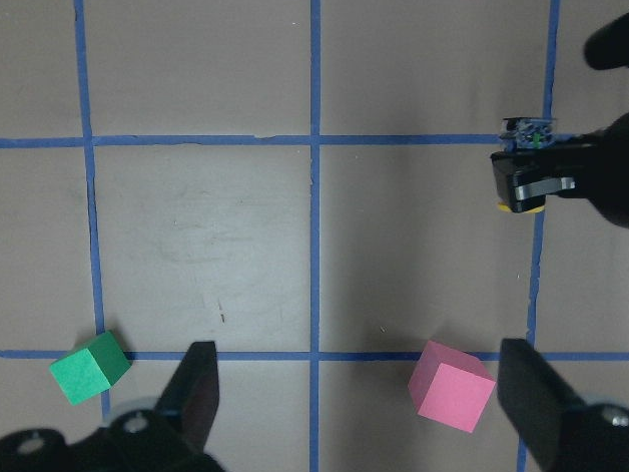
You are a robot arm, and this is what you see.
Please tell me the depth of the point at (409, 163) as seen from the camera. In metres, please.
Estimated at 0.486 metres.
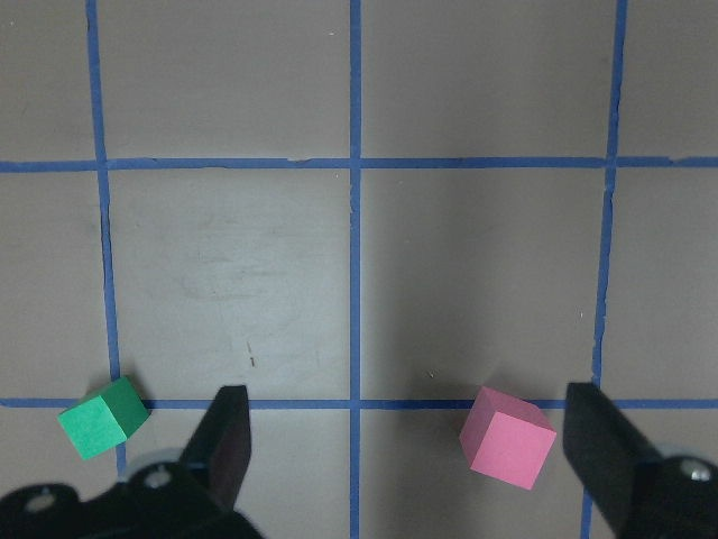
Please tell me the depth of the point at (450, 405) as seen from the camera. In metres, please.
Estimated at 0.521 metres.
